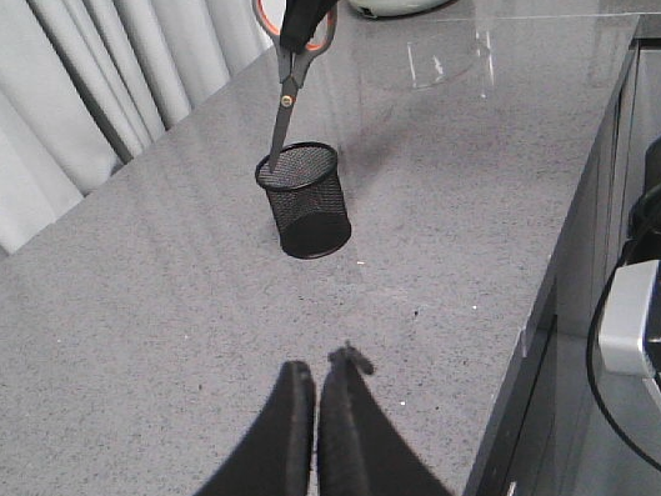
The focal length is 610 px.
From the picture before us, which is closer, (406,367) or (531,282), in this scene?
(406,367)

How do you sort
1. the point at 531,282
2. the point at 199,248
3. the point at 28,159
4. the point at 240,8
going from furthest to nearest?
the point at 240,8 → the point at 28,159 → the point at 199,248 → the point at 531,282

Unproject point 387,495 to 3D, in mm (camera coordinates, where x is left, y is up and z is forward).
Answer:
(-7, -29, 73)

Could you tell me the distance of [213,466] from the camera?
48.8 centimetres

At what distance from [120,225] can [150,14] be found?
1.184 ft

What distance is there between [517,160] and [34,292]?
1.906 ft

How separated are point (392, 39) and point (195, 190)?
49.3 centimetres

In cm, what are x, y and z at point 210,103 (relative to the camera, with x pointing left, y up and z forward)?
(20.3, 24.5, 103.2)

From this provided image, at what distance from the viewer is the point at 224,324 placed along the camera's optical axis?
61.0cm

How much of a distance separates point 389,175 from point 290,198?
186mm

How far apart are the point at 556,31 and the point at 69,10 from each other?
0.721m

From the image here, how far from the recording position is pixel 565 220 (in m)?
0.632

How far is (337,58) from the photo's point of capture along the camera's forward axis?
3.513ft

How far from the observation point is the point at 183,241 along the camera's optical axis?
732 mm

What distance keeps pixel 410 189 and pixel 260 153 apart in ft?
0.808

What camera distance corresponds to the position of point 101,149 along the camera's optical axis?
2.991ft

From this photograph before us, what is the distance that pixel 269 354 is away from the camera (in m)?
0.567

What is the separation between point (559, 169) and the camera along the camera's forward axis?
27.50 inches

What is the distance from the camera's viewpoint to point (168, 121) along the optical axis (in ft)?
3.381

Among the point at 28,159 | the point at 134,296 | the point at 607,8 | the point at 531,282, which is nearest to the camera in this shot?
the point at 531,282

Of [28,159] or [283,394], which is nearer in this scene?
[283,394]

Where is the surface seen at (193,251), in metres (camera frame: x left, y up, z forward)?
(0.160, -0.004, 0.713)

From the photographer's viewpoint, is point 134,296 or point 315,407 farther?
point 134,296
